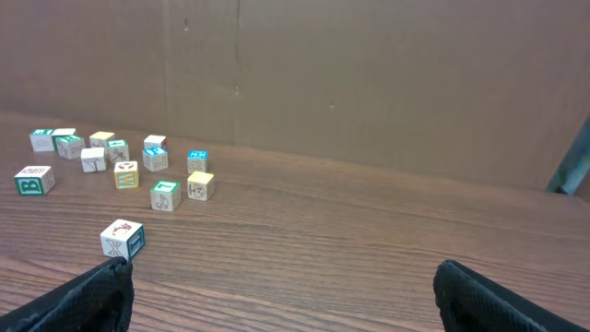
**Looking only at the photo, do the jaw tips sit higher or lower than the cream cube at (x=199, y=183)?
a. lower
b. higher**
a

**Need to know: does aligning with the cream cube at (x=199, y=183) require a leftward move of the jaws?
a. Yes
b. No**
a

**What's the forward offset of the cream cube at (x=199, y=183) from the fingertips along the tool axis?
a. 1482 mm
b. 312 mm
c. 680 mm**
b

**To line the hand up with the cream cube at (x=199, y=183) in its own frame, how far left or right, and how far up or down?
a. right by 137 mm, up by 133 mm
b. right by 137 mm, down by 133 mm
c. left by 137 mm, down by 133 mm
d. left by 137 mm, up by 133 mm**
c

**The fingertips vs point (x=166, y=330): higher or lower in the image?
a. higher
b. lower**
a

